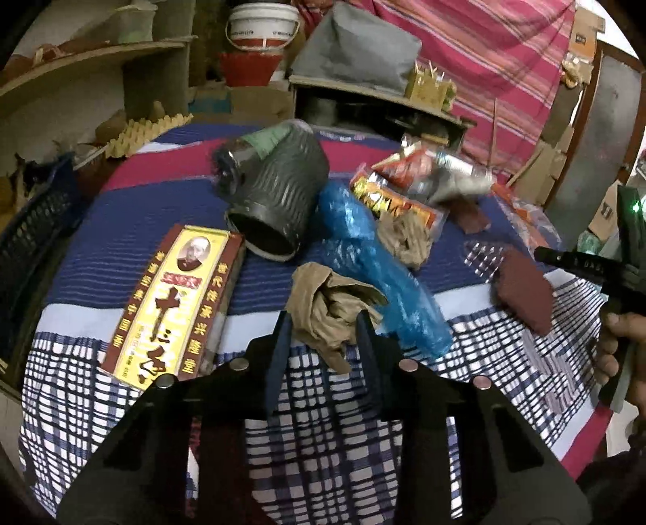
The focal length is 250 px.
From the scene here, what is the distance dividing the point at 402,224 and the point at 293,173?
0.09 meters

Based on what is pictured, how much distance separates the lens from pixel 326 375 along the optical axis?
131mm

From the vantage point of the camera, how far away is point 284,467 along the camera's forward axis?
0.292 feet

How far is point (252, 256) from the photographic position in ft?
0.61

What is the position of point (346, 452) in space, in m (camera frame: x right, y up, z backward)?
(0.012, -0.099, -0.098)

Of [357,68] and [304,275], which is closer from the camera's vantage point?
[304,275]

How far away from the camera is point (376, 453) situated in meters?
0.10

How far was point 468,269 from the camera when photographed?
216mm

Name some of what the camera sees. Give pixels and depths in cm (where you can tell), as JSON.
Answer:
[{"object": "cloth-covered table", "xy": [81, 282]}, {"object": "dark red card", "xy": [521, 294], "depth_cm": 17.1}, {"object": "white bucket", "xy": [263, 24]}, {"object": "blue plastic bag", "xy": [379, 282], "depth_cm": 13.6}, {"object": "crumpled tan paper wad", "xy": [329, 313], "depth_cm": 12.7}, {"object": "dark ribbed cup", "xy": [279, 189], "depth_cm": 14.4}]

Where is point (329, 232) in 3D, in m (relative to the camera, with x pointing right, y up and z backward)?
(0.004, 0.017, -0.166)

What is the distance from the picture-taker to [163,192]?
22.0 centimetres

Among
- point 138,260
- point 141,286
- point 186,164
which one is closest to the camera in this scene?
point 141,286

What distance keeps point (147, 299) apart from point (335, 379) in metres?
0.12

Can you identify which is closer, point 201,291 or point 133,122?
point 201,291

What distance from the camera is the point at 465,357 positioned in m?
0.15

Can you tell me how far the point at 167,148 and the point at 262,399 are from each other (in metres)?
0.35

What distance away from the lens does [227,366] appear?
7.5cm

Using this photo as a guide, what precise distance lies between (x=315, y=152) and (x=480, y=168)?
279 millimetres
